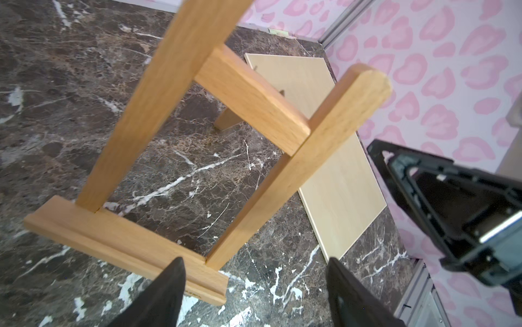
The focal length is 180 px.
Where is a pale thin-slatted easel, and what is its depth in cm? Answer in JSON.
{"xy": [193, 56], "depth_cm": 9.6}
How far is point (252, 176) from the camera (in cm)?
32.9
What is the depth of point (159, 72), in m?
0.101
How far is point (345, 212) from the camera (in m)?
0.423
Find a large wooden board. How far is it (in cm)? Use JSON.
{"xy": [341, 195], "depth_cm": 43.2}
